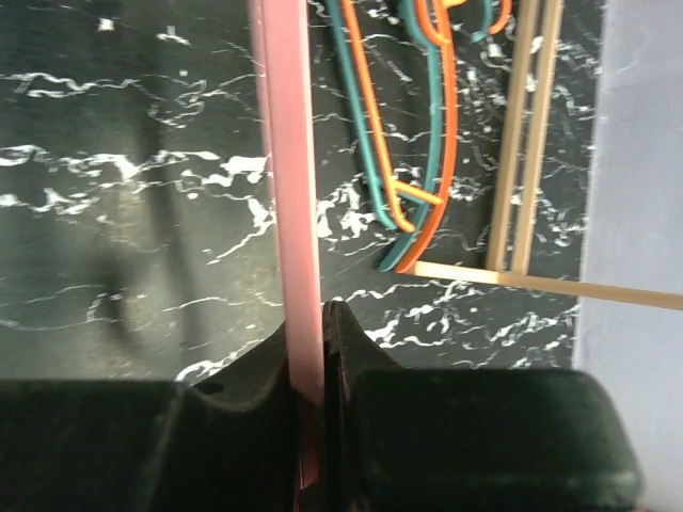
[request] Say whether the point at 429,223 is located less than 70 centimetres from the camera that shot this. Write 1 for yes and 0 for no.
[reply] 1
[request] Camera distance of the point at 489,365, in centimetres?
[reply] Approx. 47.5 centimetres.
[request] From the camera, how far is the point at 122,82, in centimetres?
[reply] Approx. 22.7 centimetres.
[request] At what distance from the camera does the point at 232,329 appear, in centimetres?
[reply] Approx. 28.0 centimetres.
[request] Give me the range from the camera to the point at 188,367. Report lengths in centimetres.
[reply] Approx. 26.4 centimetres.
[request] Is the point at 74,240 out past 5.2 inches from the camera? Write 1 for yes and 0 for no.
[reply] 1
